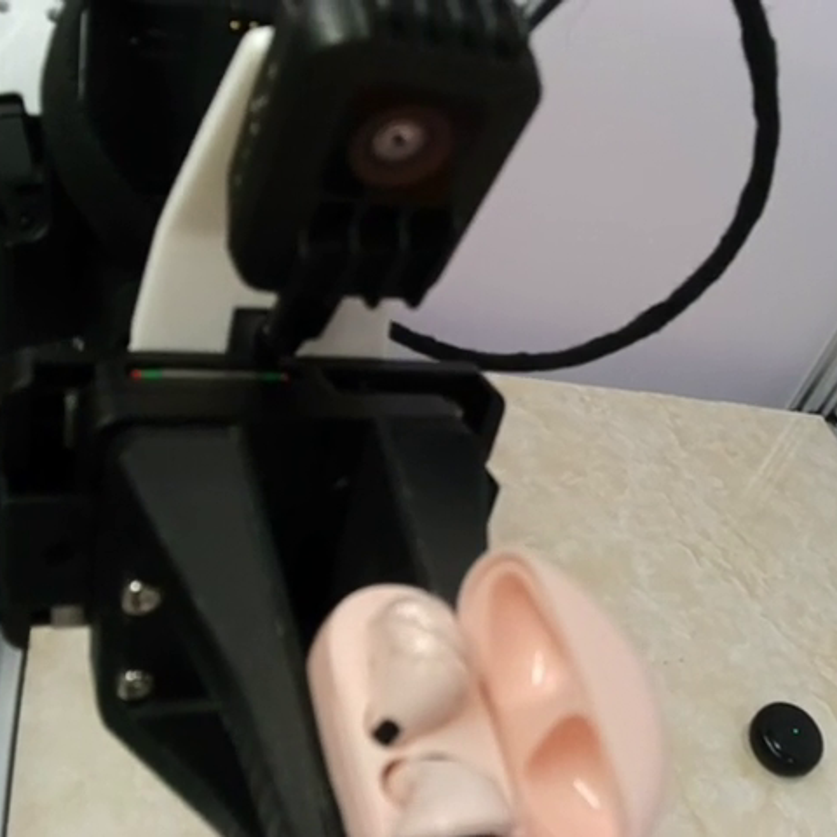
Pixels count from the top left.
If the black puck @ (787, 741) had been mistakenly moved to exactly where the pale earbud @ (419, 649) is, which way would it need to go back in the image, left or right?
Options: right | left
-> right
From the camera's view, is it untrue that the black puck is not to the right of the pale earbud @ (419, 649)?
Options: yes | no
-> yes
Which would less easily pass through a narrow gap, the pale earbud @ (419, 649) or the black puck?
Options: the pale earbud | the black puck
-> the black puck
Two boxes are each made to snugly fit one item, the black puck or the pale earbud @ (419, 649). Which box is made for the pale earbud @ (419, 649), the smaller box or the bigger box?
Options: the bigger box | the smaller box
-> the smaller box
